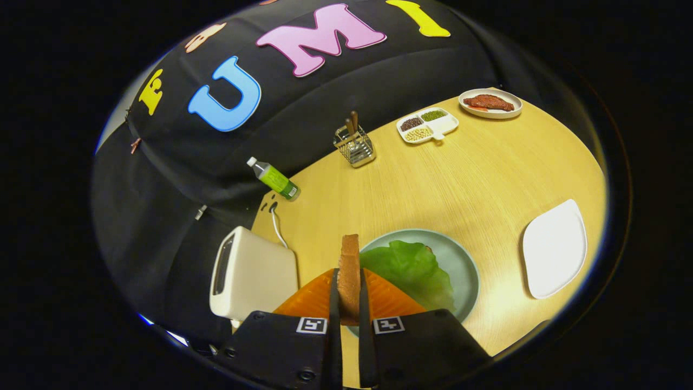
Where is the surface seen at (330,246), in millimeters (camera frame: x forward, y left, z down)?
(342, 42, 102)

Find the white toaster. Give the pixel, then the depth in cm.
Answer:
(252, 276), 22.1 cm

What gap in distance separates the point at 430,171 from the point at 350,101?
0.41 metres

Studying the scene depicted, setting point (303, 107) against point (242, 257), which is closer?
point (242, 257)

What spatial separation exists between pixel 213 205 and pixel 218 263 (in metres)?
0.73

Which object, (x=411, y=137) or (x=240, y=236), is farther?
(x=411, y=137)

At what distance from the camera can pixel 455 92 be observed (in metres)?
0.45

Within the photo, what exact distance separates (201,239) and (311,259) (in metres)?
0.77

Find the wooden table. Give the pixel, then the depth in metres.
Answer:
[433,178], 0.308 metres

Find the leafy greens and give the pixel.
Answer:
[411, 268]

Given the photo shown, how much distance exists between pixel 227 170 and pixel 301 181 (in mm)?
433

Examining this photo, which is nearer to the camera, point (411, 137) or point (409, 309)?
point (409, 309)

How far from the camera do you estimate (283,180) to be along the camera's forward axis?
54.4 cm

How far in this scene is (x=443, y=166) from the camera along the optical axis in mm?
310

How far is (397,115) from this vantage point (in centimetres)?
55.2

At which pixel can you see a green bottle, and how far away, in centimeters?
[273, 178], 52.0 centimeters

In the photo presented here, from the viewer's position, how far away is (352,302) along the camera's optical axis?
0.320 feet

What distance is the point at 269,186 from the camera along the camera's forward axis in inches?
20.86

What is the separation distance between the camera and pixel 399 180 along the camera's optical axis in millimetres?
355

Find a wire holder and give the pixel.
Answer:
[355, 145]

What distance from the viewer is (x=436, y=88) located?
45.2 cm

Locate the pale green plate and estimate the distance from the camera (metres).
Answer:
(460, 260), 0.190 metres

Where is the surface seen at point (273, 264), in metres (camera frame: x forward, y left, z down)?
(0.281, 0.140, 0.129)
